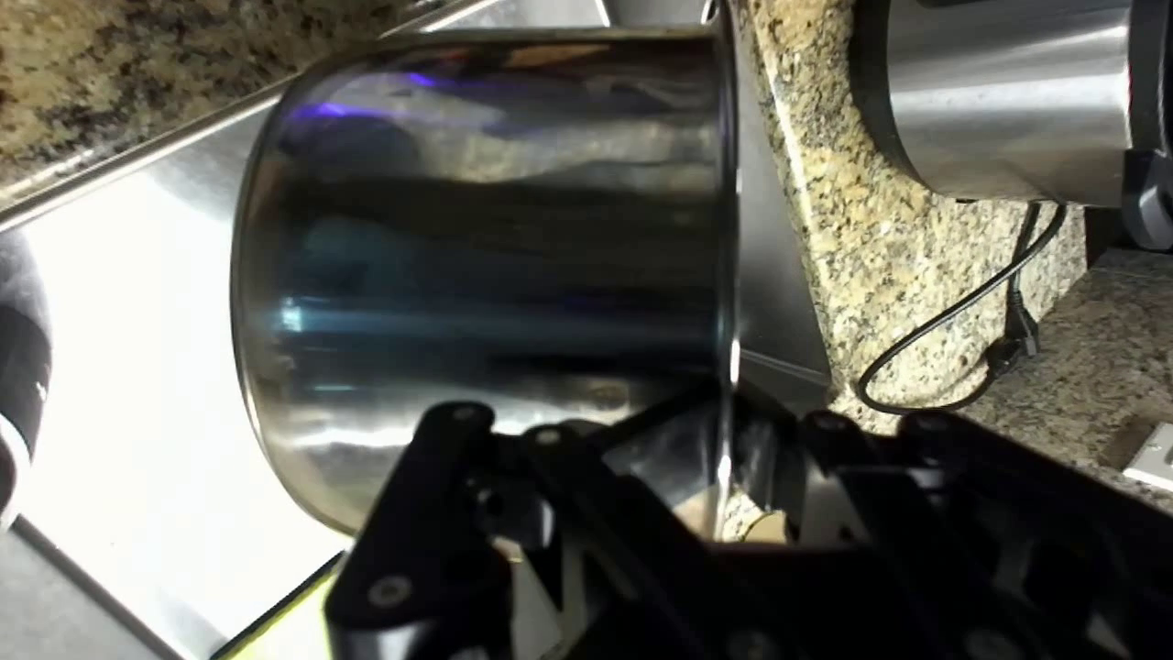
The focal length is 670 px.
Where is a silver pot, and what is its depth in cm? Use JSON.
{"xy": [487, 236], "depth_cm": 14.3}
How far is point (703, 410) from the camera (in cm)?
13.5
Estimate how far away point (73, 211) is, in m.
0.39
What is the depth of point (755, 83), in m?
0.46
